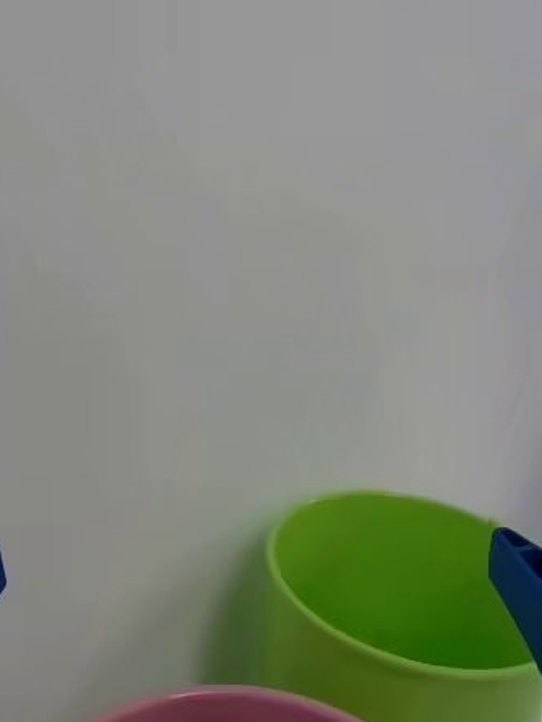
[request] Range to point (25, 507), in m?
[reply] 0.265 metres
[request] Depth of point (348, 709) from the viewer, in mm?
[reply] 291 millimetres
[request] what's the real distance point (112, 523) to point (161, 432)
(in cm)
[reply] 4.9 centimetres
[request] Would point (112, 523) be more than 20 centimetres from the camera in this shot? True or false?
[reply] true
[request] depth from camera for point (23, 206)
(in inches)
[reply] 9.1 inches
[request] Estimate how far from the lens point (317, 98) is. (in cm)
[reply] 32.9 centimetres
